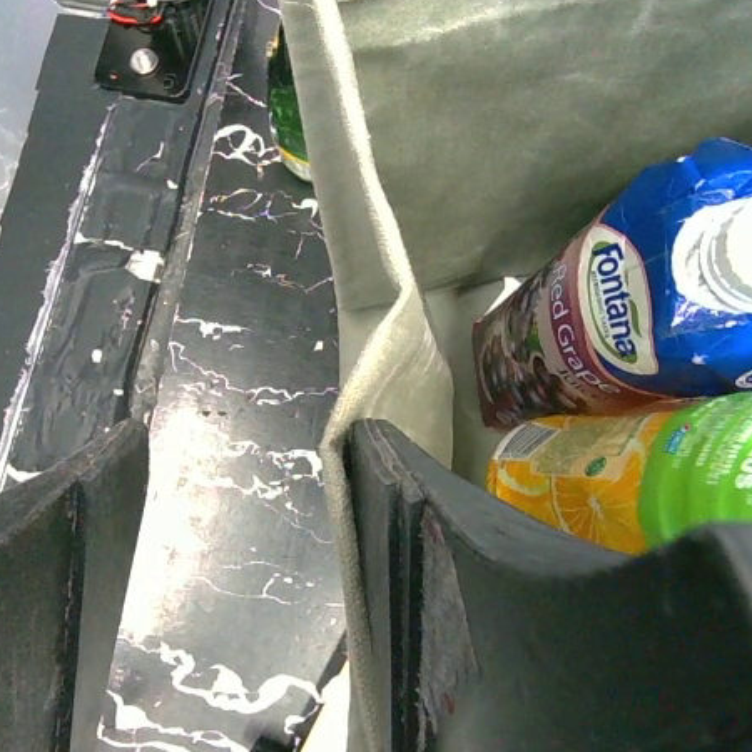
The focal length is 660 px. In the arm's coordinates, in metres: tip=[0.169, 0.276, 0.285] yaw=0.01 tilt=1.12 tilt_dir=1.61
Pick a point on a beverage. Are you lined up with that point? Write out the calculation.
Beverage: pixel (624, 483)
Where the gripper would land if lowered vertically: (289, 486)
Offset right in the picture: about 0.117 m
Offset up in the picture: about -0.009 m
Picture right, in the arm's axes = (cos(yaw), sin(yaw)) = (cos(0.01), sin(0.01)) = (1.000, 0.010)
Picture up, in the arm's axes = (-sin(yaw), cos(yaw)) = (-0.010, 1.000)
Move = offset right * picture right + offset up * picture up = 0.117 * (1.000, 0.010) + (-0.009) * (-0.010, 1.000) = (0.117, -0.008) m
Goal = tip + move = (0.169, 0.276) + (0.117, -0.008) = (0.286, 0.268) m
Length of the move = sqrt(0.117^2 + (-0.008)^2) = 0.117 m
Lined up (within 0.02 m)? 0.117 >= 0.02, so no
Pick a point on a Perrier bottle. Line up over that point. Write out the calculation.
Perrier bottle: pixel (286, 121)
Where the gripper would land if lowered vertically: (289, 486)
Offset right in the picture: about 0.002 m
Offset up in the picture: about 0.210 m
Picture right, in the arm's axes = (cos(yaw), sin(yaw)) = (cos(0.01), sin(0.01)) = (1.000, 0.010)
Picture up, in the arm's axes = (-sin(yaw), cos(yaw)) = (-0.010, 1.000)
Move = offset right * picture right + offset up * picture up = 0.002 * (1.000, 0.010) + 0.210 * (-0.010, 1.000) = (0.000, 0.210) m
Goal = tip + move = (0.169, 0.276) + (0.000, 0.210) = (0.169, 0.486) m
Length of the move = sqrt(0.000^2 + 0.210^2) = 0.210 m
Lined up already (within 0.02 m)? 0.210 >= 0.02, so no
